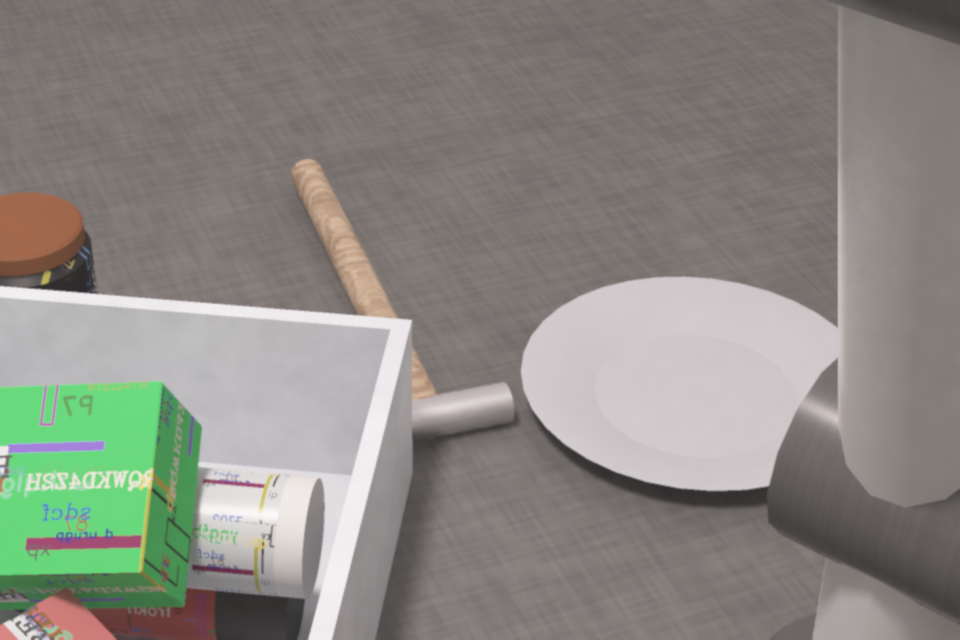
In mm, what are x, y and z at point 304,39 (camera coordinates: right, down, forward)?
(-158, -253, 1685)

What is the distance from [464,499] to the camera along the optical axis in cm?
117.5

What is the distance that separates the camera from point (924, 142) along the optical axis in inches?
27.76

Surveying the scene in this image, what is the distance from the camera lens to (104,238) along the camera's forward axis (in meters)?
1.411

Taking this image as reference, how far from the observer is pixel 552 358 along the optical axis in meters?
1.274

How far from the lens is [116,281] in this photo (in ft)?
4.478

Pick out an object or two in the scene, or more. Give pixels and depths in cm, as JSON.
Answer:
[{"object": "plate", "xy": [677, 378], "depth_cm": 127.5}]

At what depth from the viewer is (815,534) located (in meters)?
0.909

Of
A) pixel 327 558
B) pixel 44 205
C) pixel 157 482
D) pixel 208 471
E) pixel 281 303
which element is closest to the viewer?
pixel 157 482

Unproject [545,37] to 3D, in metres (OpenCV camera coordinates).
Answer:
(0.059, -0.257, 1.696)

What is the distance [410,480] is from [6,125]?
56.6 cm

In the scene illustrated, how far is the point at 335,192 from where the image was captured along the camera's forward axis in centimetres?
147.1

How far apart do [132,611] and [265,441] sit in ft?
0.584

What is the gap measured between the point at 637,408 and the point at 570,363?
60 mm

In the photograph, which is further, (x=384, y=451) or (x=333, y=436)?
(x=333, y=436)

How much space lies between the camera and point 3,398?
0.942 metres

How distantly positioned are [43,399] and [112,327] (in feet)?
0.677

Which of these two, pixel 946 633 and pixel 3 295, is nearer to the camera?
pixel 946 633
